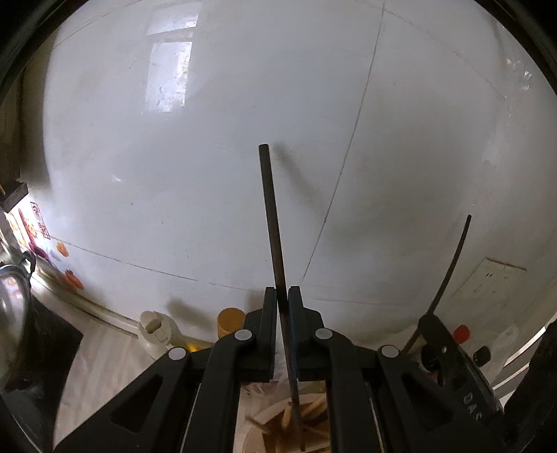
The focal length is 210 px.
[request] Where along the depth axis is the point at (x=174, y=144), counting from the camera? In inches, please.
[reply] Around 5 in
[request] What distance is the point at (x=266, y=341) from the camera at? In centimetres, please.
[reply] Around 8 cm
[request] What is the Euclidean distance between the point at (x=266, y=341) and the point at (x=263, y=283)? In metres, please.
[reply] Around 0.15 m
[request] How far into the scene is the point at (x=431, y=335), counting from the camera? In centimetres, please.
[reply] Around 12 cm
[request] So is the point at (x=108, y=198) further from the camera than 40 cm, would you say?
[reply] No
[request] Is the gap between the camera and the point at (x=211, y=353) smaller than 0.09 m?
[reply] Yes
